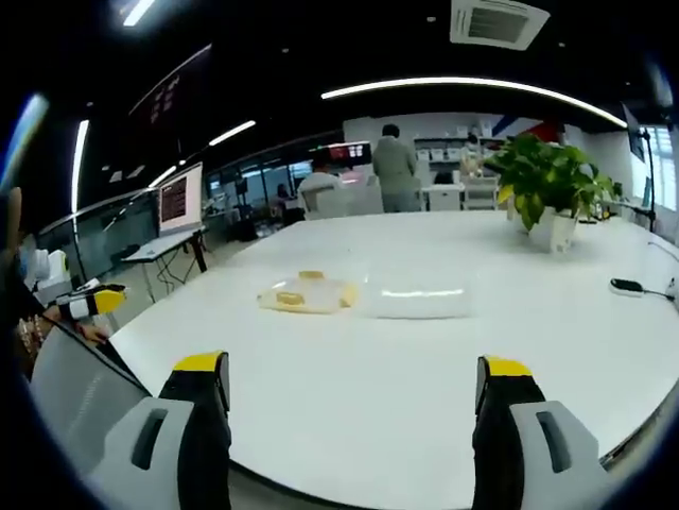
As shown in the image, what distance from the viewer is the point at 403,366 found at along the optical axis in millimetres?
238

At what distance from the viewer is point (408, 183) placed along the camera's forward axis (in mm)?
2463

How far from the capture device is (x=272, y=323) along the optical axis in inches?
14.13

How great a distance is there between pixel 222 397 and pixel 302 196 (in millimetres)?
2457

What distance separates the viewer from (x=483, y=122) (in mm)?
4256

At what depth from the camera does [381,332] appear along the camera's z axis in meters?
0.307

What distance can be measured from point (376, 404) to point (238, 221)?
5182 mm

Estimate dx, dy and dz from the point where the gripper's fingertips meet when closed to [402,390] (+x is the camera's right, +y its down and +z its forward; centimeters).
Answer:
(4.6, 8.4, 7.6)

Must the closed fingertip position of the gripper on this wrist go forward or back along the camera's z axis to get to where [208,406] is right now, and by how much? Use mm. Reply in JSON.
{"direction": "back", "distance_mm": 70}

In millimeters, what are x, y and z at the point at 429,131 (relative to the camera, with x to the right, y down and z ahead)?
(2000, -3163, 4675)

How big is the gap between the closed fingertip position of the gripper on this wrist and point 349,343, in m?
0.175

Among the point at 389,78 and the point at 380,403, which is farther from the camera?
the point at 389,78

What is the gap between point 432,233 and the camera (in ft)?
2.441

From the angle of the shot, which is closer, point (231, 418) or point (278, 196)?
point (231, 418)

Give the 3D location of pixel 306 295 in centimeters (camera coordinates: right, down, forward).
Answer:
(-7.8, 6.8, 40.5)

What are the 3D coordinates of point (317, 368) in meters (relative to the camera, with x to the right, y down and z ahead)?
(-0.038, 0.135, 0.253)

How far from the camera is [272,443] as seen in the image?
0.497ft

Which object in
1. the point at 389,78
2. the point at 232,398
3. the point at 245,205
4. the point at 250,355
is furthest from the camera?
the point at 245,205

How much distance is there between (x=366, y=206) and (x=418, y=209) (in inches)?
55.71

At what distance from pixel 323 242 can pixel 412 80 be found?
406.6 cm

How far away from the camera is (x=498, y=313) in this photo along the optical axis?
28.4 cm

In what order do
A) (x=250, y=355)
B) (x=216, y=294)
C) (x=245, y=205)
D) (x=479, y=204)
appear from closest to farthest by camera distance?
(x=250, y=355) < (x=216, y=294) < (x=479, y=204) < (x=245, y=205)

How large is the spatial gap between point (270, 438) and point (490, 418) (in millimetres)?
203

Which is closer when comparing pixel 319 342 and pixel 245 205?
pixel 319 342

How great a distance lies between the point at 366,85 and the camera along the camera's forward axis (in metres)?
3.222

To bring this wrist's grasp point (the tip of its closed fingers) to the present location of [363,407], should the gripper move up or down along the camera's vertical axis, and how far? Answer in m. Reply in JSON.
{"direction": "down", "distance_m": 0.094}

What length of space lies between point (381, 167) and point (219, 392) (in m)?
2.725
